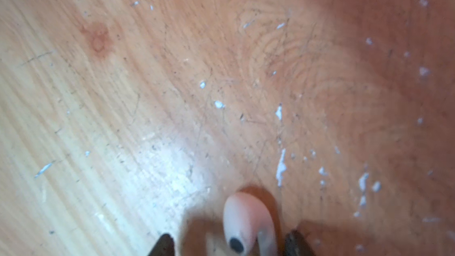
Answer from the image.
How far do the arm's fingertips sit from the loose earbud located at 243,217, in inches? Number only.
0.4
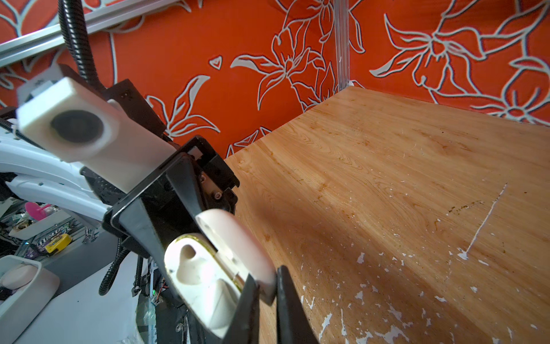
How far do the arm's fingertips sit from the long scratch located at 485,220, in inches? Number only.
16.3
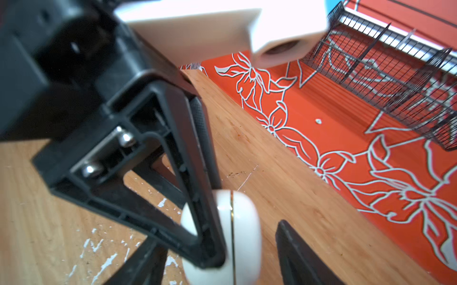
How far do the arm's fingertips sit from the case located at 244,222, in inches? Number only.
0.7
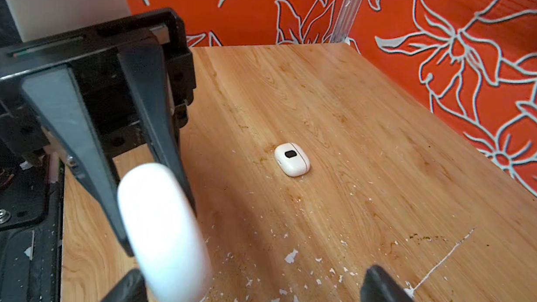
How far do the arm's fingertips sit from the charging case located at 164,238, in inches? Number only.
1.2
